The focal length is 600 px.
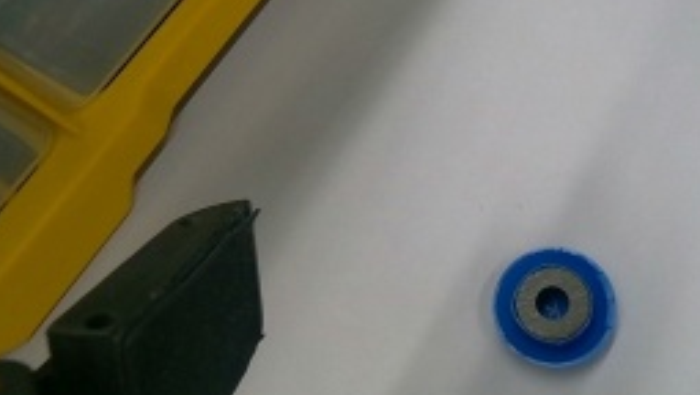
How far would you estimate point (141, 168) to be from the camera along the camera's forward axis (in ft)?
0.672

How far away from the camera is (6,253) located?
0.175 metres

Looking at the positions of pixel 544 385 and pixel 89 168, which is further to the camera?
pixel 89 168

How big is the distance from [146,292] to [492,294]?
98mm

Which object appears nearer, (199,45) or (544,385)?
(544,385)

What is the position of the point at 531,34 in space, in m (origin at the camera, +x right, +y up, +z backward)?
(0.055, 0.050, -0.176)

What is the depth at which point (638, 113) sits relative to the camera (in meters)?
0.155

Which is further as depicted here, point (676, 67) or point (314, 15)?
point (314, 15)

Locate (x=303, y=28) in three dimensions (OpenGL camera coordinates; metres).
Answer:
(-0.015, 0.057, -0.207)

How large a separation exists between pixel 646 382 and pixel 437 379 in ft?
0.162

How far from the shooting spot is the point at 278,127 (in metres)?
0.194

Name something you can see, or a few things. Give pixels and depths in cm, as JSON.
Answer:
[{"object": "disc", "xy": [555, 308], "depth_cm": 13.8}]

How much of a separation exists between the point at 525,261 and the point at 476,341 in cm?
2.4

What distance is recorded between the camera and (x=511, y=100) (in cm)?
17.0

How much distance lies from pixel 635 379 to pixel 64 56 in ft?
0.567

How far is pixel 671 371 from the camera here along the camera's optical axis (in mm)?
128

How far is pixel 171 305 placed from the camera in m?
0.073

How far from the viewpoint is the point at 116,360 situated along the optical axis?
0.065 metres
